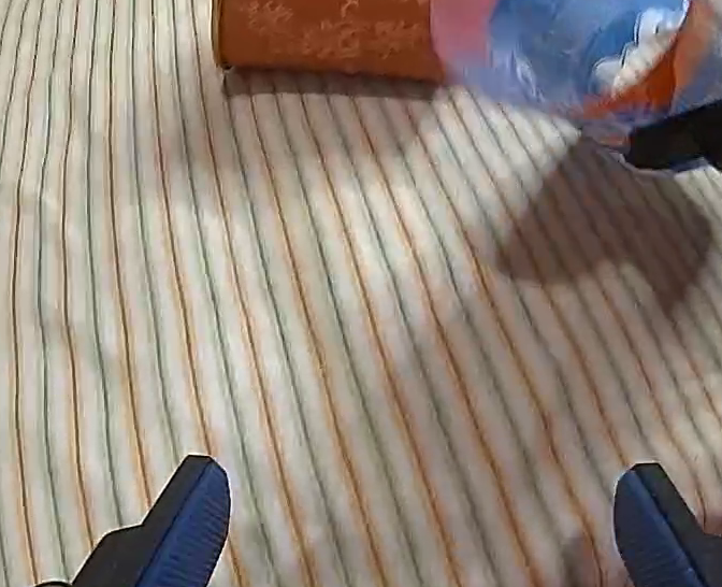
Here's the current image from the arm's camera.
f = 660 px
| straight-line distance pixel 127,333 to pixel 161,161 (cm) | 6.7 |
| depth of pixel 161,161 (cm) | 22.3 |
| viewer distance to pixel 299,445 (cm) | 17.5 |
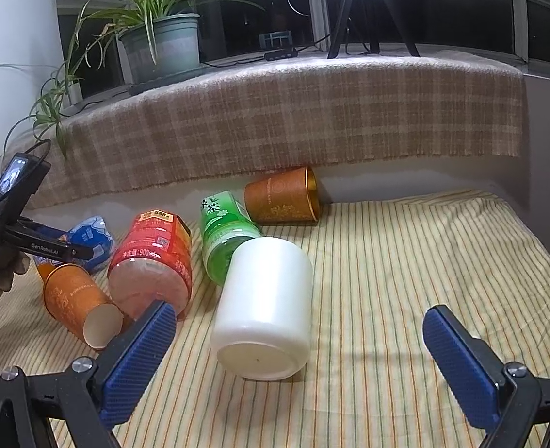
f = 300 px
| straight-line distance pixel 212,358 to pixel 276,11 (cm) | 110.9 |
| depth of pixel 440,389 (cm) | 17.3 |
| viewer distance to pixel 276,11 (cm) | 89.6 |
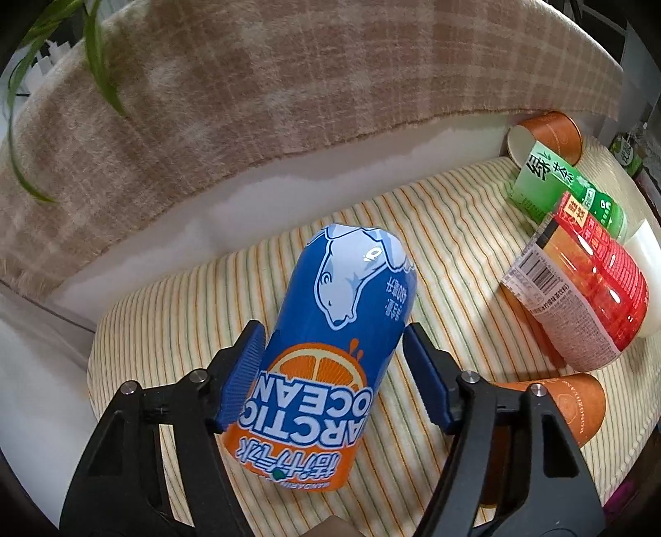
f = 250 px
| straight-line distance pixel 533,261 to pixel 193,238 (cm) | 23.0 |
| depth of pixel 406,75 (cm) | 12.1 |
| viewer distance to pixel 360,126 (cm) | 14.6 |
